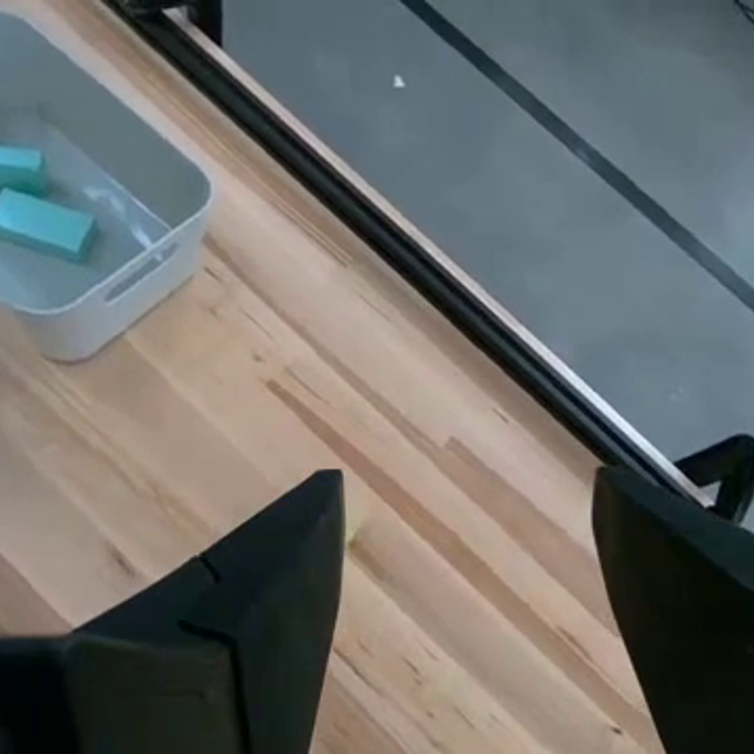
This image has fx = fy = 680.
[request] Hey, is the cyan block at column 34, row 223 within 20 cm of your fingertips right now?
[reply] nope
